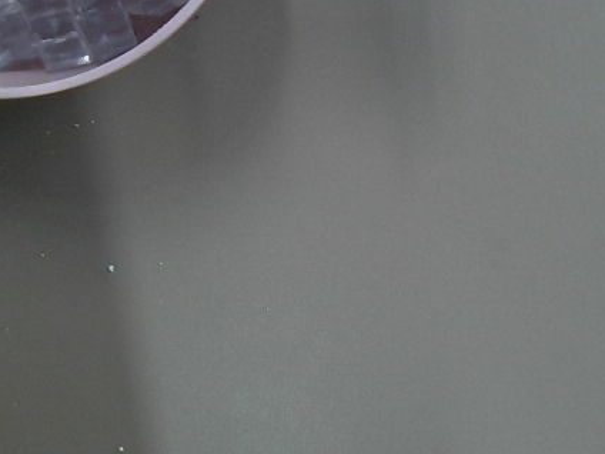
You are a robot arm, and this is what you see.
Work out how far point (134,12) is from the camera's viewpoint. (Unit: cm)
28.5
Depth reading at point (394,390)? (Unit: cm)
36.2
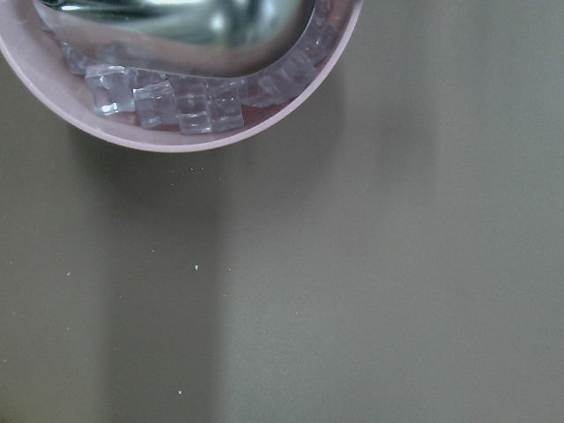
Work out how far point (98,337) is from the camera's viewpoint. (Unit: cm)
31.7
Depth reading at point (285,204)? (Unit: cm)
30.9
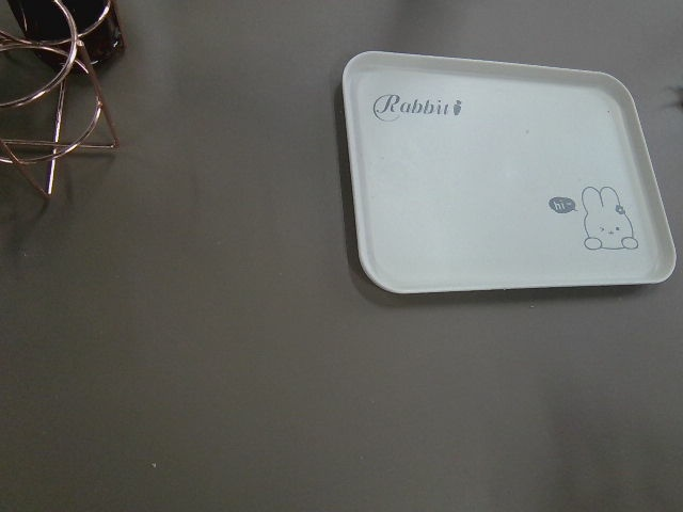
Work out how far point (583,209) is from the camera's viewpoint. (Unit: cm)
46.6
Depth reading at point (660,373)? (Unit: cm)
43.7
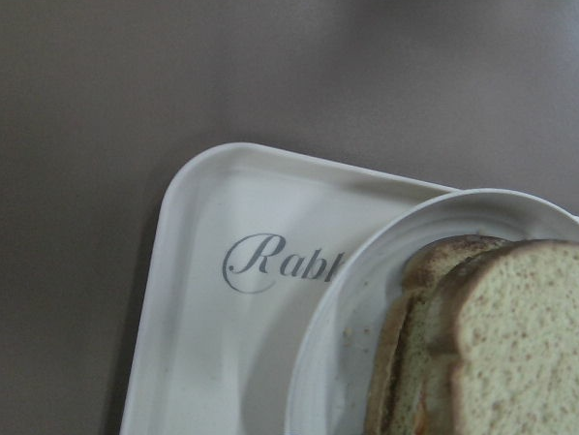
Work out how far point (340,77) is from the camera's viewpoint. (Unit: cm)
22.8
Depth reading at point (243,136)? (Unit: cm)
21.0
